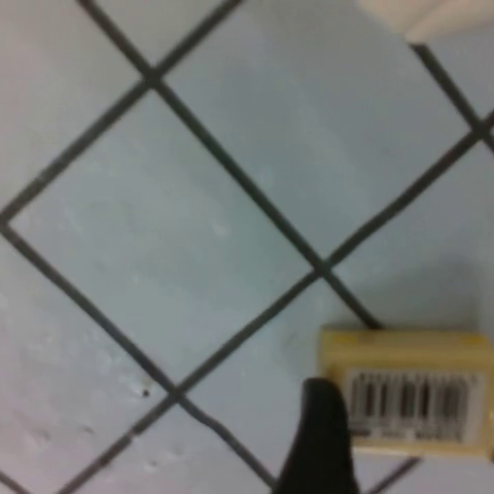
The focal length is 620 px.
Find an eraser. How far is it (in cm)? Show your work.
Position in the image: (410, 404)
Opposite edges: (406, 454), (410, 330)
Apparent size = √((410 - 406)² + (454 - 330)²) = 124 px
True size ≈ 2.6 cm
Depth = focal length × true size / apparent size = 620 × 2.6 / 124 = 13.0 cm
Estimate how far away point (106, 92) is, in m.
0.123
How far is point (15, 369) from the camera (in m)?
0.138
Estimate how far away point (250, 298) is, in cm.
13.6
